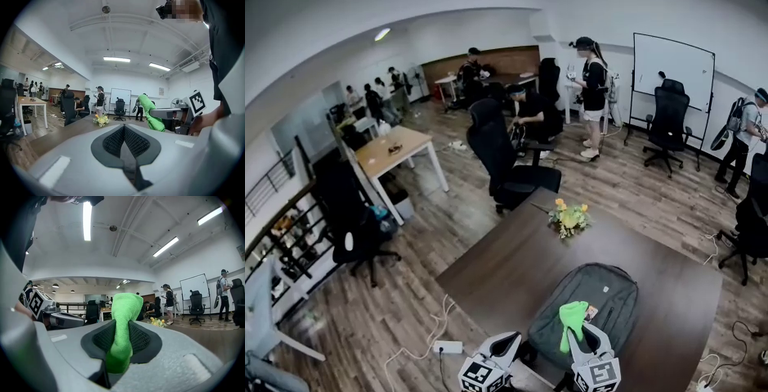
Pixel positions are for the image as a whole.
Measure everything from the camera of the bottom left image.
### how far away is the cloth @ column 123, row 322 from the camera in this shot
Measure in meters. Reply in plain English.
The distance between the lens and the cloth @ column 123, row 322 is 0.10 metres.

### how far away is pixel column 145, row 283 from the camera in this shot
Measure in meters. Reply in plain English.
The distance between the lens and pixel column 145, row 283 is 4.63 metres.

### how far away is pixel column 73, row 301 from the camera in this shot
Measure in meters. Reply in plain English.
The distance between the lens and pixel column 73, row 301 is 4.40 metres.

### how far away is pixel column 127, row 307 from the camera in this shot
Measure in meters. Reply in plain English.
The distance between the lens and pixel column 127, row 307 is 0.10 metres.

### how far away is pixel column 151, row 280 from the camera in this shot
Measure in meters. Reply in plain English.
The distance between the lens and pixel column 151, row 280 is 3.32 metres.

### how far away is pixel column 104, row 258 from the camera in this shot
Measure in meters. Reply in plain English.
The distance between the lens and pixel column 104, row 258 is 2.42 metres.

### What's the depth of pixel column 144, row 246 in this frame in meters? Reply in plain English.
Pixel column 144, row 246 has a depth from the camera of 2.17 metres.

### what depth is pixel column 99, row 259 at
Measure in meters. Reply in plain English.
The picture puts pixel column 99, row 259 at a depth of 2.33 metres.

